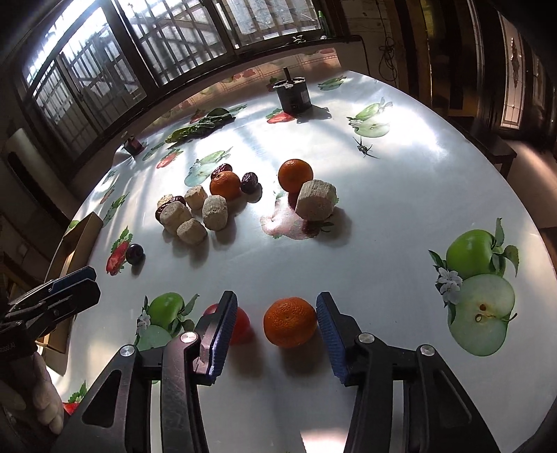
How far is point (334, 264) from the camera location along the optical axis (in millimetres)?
150

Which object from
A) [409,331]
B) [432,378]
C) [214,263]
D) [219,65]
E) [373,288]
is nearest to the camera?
[432,378]

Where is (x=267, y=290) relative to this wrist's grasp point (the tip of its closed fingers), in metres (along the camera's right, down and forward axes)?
(-0.007, 0.000, 0.025)

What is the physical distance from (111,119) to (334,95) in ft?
5.933

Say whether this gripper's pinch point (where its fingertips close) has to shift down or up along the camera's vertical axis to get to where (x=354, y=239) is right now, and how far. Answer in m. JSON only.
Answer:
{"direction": "up", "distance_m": 0.038}

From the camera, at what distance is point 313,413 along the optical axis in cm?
9.4

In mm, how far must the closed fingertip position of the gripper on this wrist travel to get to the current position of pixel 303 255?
47

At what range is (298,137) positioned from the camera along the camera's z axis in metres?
0.278

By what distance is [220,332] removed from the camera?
0.082 meters

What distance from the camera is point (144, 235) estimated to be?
25.8 centimetres

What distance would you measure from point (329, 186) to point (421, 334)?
128 mm

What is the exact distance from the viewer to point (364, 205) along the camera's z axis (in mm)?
172

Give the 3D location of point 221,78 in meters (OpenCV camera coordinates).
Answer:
(-0.314, -0.942, 0.955)

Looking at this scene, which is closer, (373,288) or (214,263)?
(373,288)

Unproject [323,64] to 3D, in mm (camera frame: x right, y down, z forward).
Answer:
(141, -510, 450)

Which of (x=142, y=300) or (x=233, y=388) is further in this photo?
(x=142, y=300)

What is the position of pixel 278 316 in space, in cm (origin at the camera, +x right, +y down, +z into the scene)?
(0.2, 4.2, 11.4)

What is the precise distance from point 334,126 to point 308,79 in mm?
351

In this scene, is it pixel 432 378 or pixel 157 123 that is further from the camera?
pixel 157 123

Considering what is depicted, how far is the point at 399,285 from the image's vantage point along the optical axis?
12.3cm

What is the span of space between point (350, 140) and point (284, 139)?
0.095 metres

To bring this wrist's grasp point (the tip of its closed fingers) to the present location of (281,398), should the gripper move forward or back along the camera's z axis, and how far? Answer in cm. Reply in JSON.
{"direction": "back", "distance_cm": 2.4}

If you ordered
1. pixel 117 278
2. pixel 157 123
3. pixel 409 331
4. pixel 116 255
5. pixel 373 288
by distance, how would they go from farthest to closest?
1. pixel 157 123
2. pixel 116 255
3. pixel 117 278
4. pixel 373 288
5. pixel 409 331

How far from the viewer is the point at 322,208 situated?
6.48 inches

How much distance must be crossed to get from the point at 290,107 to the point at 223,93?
1.169ft

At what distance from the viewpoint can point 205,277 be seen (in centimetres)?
18.0

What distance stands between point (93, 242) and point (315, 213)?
431mm
